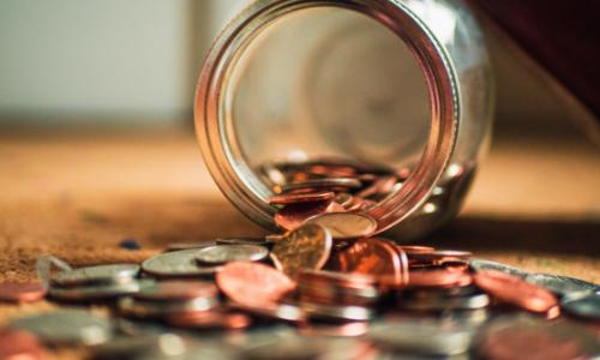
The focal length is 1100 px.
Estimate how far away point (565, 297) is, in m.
0.256
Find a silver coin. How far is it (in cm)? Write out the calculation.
Pixel: (67, 327)
Edge pixels: (11, 323), (113, 330)
Size in pixels = sqrt((113 - 11)**2 + (330 - 323)**2) = 102 px
True size ~ 2.2 cm
Distance = focal length * true size / size in pixels = 1100 * 2.2 / 102 = 23.7 cm
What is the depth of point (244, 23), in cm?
29.4
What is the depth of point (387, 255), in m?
0.258
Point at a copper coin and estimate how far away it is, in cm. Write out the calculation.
Pixel: (177, 291)
Edge pixels: (133, 294), (216, 288)
Size in pixels = sqrt((216 - 133)**2 + (294 - 288)**2) = 83 px
True size ~ 1.8 cm
Distance = focal length * true size / size in pixels = 1100 * 1.8 / 83 = 23.9 cm
